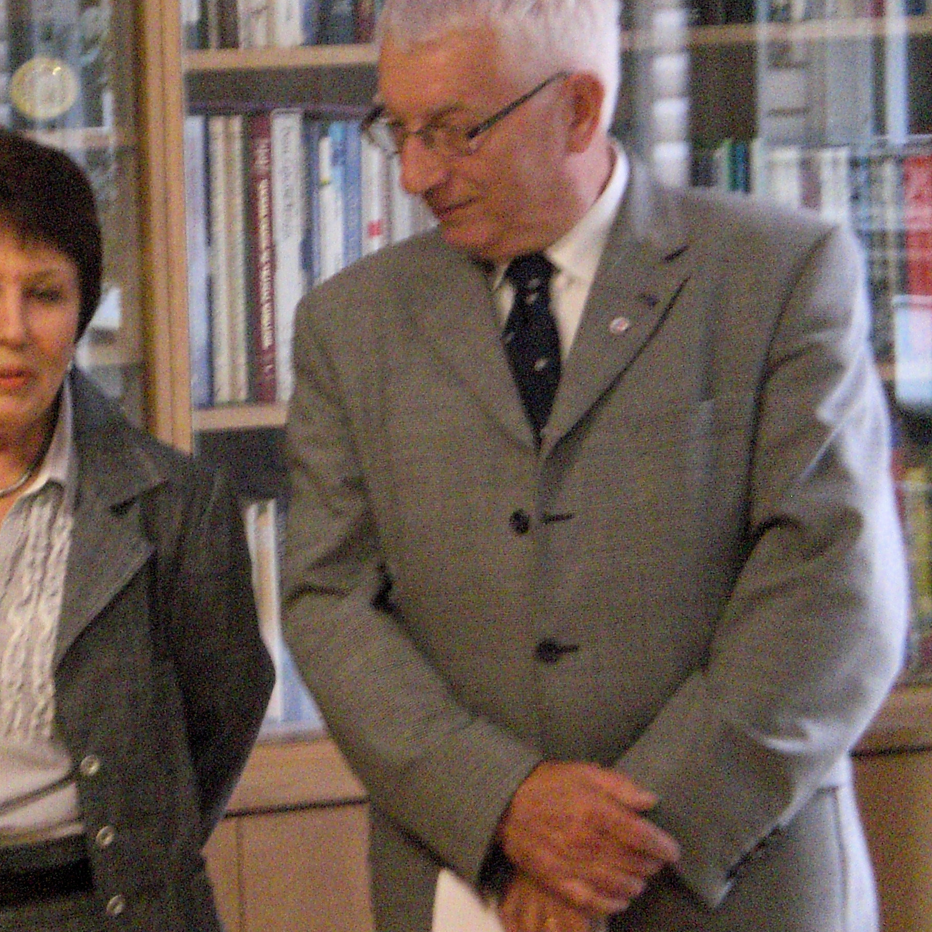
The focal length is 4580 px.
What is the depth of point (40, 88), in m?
4.664
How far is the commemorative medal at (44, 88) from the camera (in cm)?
467.4
